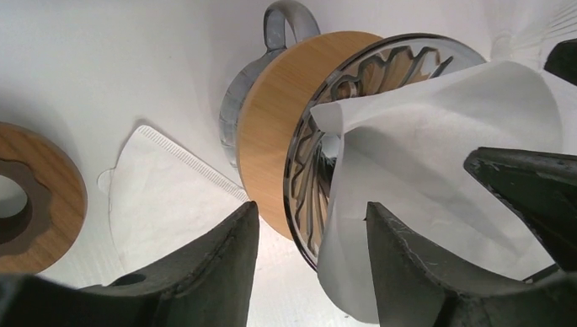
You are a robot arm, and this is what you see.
Prompt: How far off is the spot at pixel x=199, y=292 from whoever took this picture?
Response: 7.3 cm.

Prompt: The spot at pixel x=266, y=132 — depth?
Response: 17.8 cm.

Prompt: What's the camera's distance to the spot at pixel x=401, y=61?
Response: 13.6 cm.

Prompt: Tell me how much more distant the spot at pixel x=158, y=250 is than the spot at pixel x=119, y=50.
Response: 4.1 cm.

Prompt: What's the depth of the spot at pixel x=176, y=36 in this frame?
Response: 25.3 cm.

Prompt: Straight-line distance, the spot at pixel x=158, y=250 to the spot at pixel x=176, y=36?
Response: 15.9 cm.

Prompt: Tell me the distance from the viewpoint to the spot at pixel x=175, y=193.
Response: 27.9 cm.

Prompt: For the log: distance between the spot at pixel x=401, y=61 and the spot at pixel x=119, y=50?
Response: 19.1 cm.

